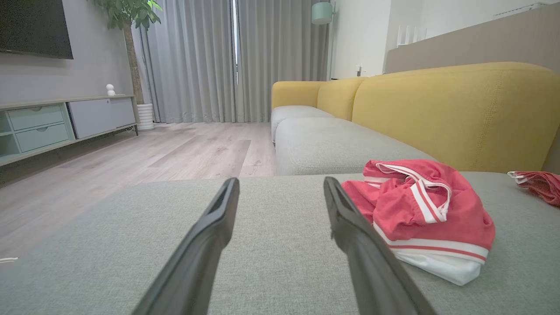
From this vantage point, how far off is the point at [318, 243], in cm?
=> About 27.1 cm.
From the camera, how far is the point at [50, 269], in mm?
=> About 237 mm.
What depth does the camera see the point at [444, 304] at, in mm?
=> About 197 mm.
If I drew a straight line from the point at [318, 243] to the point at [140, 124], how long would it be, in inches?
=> About 129.7 in.
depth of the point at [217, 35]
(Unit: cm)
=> About 325.4 cm.
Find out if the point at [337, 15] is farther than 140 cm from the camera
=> Yes.
